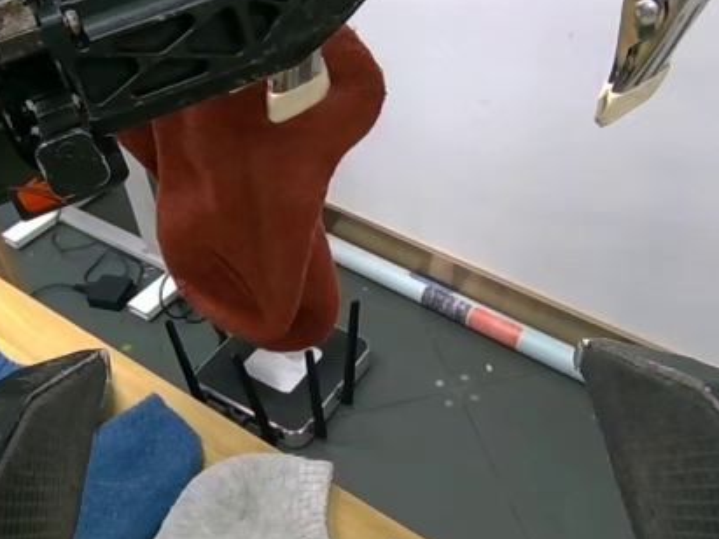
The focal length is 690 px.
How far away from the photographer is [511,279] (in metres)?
1.240

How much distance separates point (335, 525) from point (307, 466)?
3.4cm

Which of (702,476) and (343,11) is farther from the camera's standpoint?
(343,11)

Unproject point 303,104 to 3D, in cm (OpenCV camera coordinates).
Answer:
(-1.5, -4.4, 18.2)

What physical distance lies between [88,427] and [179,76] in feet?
0.277

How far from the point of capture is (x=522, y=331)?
120.4 centimetres

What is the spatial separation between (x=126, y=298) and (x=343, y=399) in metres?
0.503

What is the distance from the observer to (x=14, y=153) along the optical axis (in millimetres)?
145

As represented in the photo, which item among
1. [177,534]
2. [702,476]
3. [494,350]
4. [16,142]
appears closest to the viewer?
[702,476]

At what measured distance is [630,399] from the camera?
9.4 cm

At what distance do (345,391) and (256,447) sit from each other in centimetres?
76.5

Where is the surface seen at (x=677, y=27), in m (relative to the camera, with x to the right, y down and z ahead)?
(0.078, -0.060, 0.179)

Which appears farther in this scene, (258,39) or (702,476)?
(258,39)

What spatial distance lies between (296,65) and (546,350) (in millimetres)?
1087

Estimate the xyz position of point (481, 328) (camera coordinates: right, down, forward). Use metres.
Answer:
(0.213, 0.105, 1.230)

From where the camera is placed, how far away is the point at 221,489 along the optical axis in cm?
32.3

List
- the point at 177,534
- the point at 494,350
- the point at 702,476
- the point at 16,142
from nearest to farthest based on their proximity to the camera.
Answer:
the point at 702,476, the point at 16,142, the point at 177,534, the point at 494,350

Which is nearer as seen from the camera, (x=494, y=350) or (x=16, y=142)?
(x=16, y=142)

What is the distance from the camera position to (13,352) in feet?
1.298

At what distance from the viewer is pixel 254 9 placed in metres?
0.148

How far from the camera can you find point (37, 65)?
140 mm

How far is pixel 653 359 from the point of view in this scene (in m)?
0.092

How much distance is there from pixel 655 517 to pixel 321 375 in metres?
1.059
